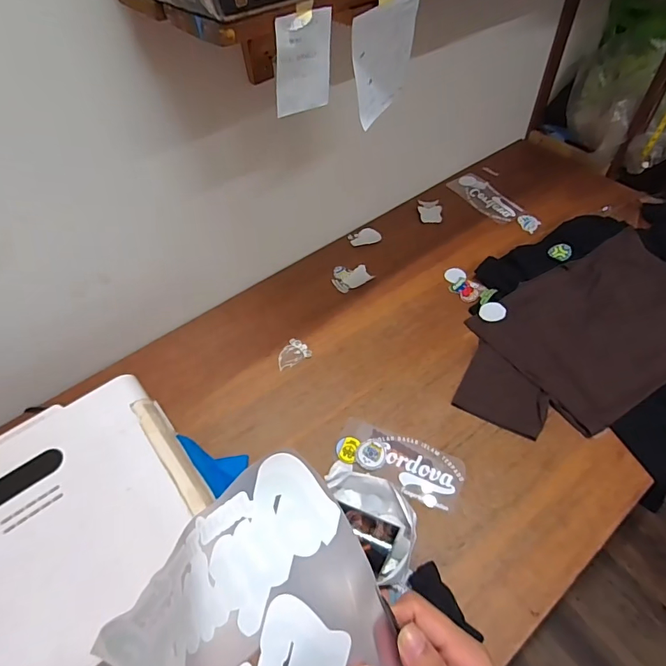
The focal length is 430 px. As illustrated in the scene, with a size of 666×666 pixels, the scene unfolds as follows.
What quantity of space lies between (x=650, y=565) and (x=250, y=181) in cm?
168.1

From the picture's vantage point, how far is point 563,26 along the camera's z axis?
128.2 cm

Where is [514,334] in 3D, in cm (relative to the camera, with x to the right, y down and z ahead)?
(40.4, 0.4, 96.1)

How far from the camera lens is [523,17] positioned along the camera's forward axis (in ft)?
4.106

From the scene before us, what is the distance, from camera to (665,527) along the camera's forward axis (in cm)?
146.3

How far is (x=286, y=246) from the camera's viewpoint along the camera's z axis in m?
1.129

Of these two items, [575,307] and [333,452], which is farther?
[575,307]

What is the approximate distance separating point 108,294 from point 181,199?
0.269 m

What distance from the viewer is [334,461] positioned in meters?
0.836

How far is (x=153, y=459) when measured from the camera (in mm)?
667

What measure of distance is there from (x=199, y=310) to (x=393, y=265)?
1.700 feet

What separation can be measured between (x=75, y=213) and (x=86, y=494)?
547 mm

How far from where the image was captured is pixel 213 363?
97.8 cm

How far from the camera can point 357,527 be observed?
68.9cm

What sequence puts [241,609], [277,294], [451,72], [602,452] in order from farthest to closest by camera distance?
[451,72] → [277,294] → [602,452] → [241,609]

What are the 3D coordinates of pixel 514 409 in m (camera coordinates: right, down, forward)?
(0.375, 0.157, 0.891)

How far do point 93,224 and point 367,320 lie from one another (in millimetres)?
626

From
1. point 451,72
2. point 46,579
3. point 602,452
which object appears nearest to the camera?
point 46,579

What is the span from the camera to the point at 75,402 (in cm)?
73.2

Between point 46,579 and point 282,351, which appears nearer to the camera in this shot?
point 46,579

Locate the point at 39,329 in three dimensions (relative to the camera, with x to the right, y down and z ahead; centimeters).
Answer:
(-62.5, -0.8, 92.1)

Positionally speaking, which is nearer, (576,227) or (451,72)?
(576,227)

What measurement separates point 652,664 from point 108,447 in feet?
5.285
